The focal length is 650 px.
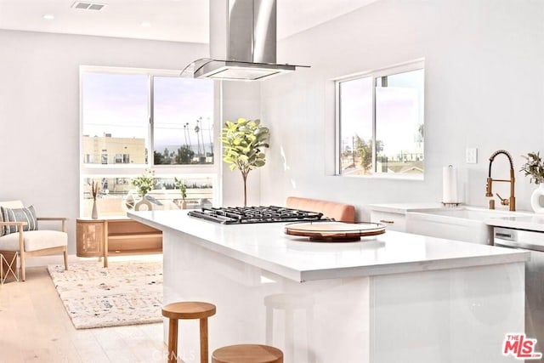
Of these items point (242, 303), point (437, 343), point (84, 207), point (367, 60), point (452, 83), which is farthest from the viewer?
point (84, 207)

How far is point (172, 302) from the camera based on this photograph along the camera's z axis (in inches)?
171

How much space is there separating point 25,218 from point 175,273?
3.58m

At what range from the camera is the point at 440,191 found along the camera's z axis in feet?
17.6

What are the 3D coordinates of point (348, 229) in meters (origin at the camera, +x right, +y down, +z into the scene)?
(0.35, 0.22, 3.00)

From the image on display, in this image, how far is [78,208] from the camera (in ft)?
26.5

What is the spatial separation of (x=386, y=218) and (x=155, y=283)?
111 inches

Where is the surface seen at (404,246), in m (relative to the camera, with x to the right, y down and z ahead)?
(0.55, 0.27, 2.70)

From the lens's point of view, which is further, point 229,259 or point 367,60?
point 367,60

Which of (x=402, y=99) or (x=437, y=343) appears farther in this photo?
(x=402, y=99)

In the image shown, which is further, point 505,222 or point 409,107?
point 409,107

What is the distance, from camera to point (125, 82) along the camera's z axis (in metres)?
8.41

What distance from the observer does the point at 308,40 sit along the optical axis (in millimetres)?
7516

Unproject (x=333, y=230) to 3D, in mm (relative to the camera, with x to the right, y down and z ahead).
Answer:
(274, 219, 2914)

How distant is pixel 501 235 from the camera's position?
377 centimetres

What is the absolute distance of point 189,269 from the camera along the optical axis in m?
3.99

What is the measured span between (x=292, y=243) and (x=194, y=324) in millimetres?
1291

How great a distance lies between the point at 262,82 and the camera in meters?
8.90

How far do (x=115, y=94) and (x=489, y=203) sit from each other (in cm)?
525

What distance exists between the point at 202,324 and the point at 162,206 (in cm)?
550

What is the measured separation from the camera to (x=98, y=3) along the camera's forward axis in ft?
21.1

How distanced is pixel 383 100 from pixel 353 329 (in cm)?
435

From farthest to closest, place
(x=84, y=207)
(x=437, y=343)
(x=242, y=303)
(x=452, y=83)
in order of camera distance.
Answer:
(x=84, y=207), (x=452, y=83), (x=242, y=303), (x=437, y=343)
